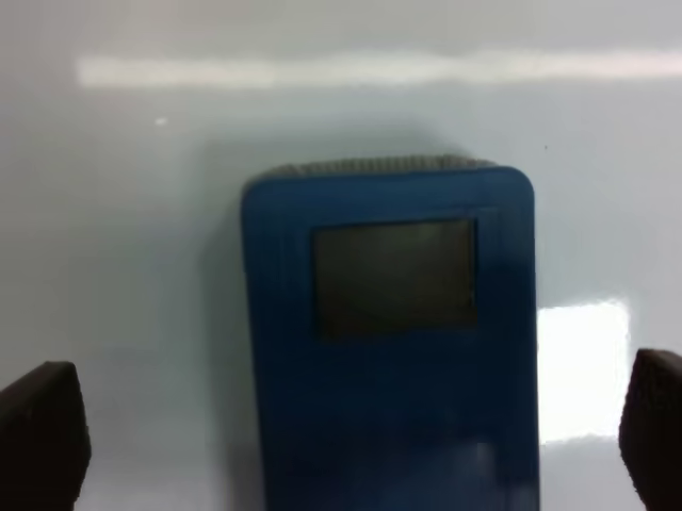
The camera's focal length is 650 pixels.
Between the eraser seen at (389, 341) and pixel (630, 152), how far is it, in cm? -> Approximately 7.8 cm.
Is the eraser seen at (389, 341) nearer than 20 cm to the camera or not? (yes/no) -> Yes
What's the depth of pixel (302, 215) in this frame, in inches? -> I'd estimate 4.6 in.
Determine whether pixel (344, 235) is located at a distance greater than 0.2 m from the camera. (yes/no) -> No
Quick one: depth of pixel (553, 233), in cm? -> Depth: 15.4 cm.
